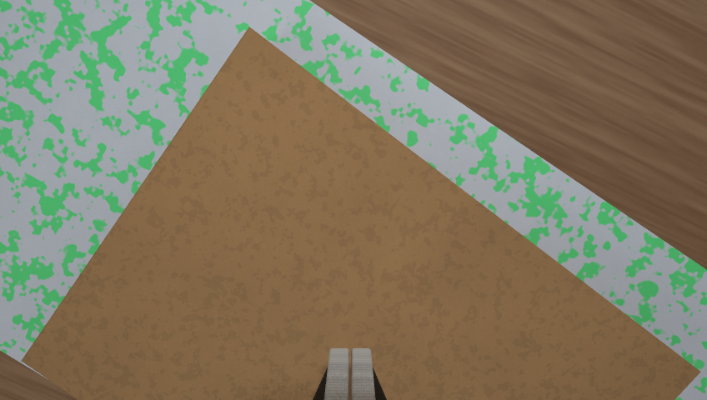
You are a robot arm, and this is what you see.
1. Measure the sideways offset of the box located at (323, 265) from the jaws. (in centimeters)
Left: 1 cm
2. How far forward along the tool axis does the box located at (323, 265) sit relative to the gripper's fingertips in centimeters?
4 cm
3. Along the approach direction, how far is the point at (291, 105) past the fingertips?
(A) 2 cm
(B) 4 cm
(B) 4 cm
4. What is the lateral distance, with direction, from the gripper tips to the point at (291, 105)?
(A) left: 2 cm
(B) right: 2 cm
(A) left: 2 cm
5. left/right + up/down from the gripper axis to the point at (48, 240)
(A) right: 15 cm, up: 2 cm
(B) left: 15 cm, down: 2 cm
(C) left: 15 cm, up: 2 cm
(D) right: 15 cm, down: 2 cm
(C) left: 15 cm, up: 2 cm
6. How far in the gripper's pointing direction does the point at (48, 240) lie beyond the fingertips?
(A) 4 cm
(B) 7 cm
(B) 7 cm
7. the point at (666, 235) less than 32 cm from the end effector fingertips
(A) Yes
(B) No
(A) Yes
8. In the gripper's own frame, what's the up/down move from the current aim to the box located at (323, 265)?
(A) up: 2 cm
(B) down: 2 cm
(A) up: 2 cm
